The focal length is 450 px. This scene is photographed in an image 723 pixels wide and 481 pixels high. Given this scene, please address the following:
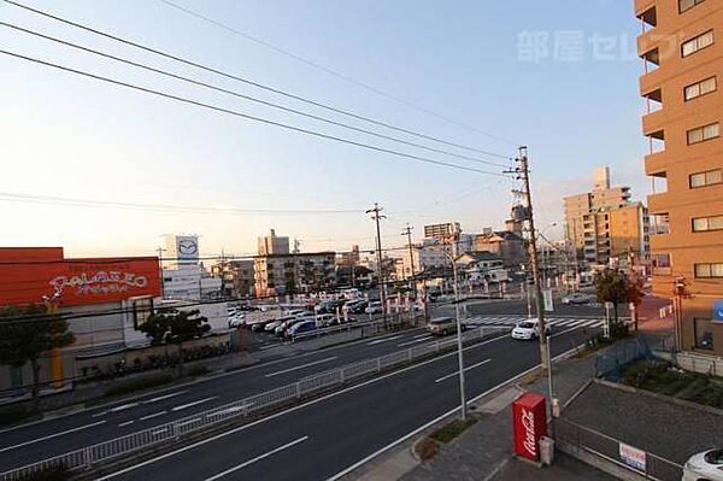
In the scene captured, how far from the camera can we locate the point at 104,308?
102 ft

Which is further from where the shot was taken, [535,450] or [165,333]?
[165,333]

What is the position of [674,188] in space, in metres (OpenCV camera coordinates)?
(16.97, -2.81, 24.16)

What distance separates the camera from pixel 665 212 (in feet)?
82.2

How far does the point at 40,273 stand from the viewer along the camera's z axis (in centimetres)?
2819

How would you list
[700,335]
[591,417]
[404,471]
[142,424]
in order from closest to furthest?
[404,471], [591,417], [142,424], [700,335]

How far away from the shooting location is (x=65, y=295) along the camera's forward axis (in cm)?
2945

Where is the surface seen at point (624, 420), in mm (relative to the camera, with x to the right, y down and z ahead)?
(9296, 6339, 15719)

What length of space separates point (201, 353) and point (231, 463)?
20.8 m

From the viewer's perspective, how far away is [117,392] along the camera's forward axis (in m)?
24.5

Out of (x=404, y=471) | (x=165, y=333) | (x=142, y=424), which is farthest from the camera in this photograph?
(x=165, y=333)

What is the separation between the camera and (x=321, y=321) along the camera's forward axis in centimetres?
4569

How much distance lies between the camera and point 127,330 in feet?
107

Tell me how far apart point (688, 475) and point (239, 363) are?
2645 cm

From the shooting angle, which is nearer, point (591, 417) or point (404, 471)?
point (404, 471)

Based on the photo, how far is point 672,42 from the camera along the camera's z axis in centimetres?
2408

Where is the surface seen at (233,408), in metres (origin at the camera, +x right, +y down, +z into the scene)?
(-5.63, 7.34, 19.52)

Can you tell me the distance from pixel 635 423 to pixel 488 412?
4907 mm

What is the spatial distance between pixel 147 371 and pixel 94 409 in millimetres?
7331

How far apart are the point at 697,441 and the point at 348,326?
31115 millimetres

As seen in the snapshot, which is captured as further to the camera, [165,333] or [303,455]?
[165,333]

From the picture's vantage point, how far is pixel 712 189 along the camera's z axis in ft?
72.9

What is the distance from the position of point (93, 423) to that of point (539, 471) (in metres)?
18.8
